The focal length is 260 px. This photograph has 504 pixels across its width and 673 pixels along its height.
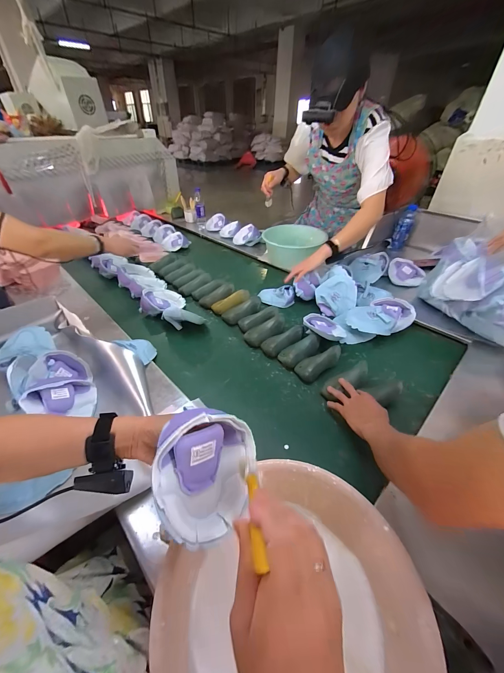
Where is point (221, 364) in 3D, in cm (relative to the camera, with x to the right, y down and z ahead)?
(-9.6, 8.6, 79.6)

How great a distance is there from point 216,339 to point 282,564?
2.453ft

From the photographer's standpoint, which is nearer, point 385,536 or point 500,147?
point 385,536

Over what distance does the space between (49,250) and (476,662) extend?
125.8 centimetres

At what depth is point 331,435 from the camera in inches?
24.33

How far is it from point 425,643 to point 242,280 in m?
1.283

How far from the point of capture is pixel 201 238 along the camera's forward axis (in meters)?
1.715

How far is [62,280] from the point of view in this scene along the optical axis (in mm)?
1243

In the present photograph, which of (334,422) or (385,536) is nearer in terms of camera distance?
(385,536)

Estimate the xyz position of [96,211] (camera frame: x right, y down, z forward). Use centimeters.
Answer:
(-107.7, -86.2, 178.3)

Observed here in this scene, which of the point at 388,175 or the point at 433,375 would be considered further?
the point at 388,175

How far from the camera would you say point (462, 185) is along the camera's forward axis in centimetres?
132.0

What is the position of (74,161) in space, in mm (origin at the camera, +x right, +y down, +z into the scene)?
(-1071, -1050, 1556)

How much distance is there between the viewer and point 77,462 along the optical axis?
0.340 meters

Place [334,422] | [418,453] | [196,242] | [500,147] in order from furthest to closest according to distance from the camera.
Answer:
[196,242] → [500,147] → [334,422] → [418,453]

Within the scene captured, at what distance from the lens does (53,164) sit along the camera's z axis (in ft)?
5.045

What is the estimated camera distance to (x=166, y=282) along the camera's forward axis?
3.935 feet

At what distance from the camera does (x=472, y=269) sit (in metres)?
0.870

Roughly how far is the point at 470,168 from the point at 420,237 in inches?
13.20

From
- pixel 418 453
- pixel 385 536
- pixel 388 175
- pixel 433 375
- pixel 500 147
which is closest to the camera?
pixel 418 453

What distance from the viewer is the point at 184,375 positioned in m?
0.769

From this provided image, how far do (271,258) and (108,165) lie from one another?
1225mm

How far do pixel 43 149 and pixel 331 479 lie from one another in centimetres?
212.3
